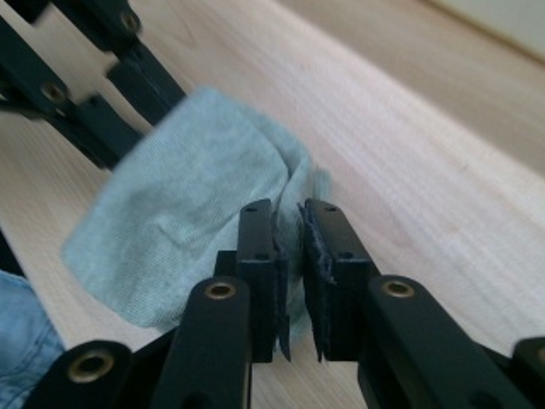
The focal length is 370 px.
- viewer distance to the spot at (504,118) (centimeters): 15
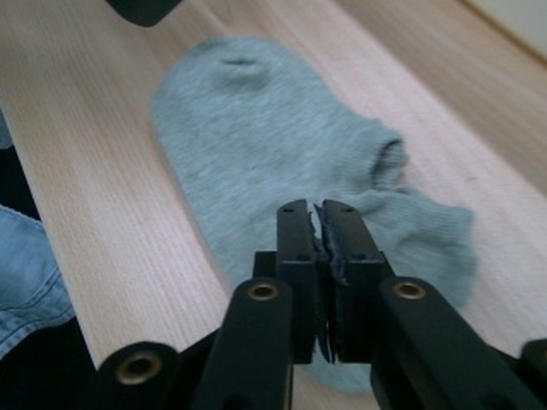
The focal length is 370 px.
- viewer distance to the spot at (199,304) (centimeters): 14
